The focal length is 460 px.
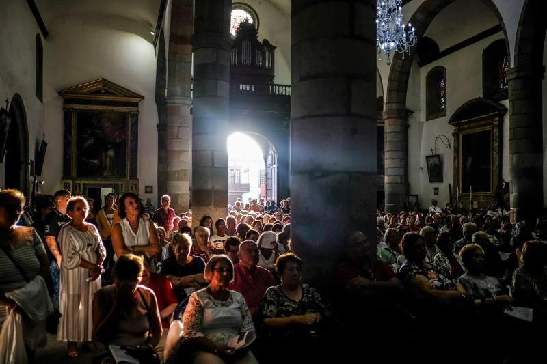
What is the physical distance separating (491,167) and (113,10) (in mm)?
18387

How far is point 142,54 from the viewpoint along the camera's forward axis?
2195cm

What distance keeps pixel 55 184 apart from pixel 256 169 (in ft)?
110

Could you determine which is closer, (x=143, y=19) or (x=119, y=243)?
(x=119, y=243)

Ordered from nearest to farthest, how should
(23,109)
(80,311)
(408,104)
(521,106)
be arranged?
(80,311) → (521,106) → (23,109) → (408,104)

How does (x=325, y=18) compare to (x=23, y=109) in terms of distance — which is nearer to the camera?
(x=325, y=18)

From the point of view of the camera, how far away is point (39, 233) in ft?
20.3

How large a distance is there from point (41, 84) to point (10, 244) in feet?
58.2

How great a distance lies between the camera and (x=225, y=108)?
31.8ft

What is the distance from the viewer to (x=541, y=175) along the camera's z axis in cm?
1216

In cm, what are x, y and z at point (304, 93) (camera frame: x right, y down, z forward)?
(28, -80, 418)

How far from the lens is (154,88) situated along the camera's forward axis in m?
21.8

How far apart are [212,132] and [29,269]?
6183 millimetres

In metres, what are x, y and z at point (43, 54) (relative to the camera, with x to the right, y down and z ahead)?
(-9.69, -5.35, 19.48)

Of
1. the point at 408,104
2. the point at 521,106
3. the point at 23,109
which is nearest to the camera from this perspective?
the point at 521,106

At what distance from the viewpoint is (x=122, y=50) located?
21500 mm

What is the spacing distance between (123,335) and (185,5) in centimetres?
1258

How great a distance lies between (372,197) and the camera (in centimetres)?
420

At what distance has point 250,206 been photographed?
67.3 feet

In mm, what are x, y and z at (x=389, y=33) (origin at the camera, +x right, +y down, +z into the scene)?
(3438, -4401, 13727)

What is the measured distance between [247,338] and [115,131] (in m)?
19.1

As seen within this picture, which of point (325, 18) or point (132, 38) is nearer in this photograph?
point (325, 18)

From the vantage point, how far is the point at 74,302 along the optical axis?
477 centimetres
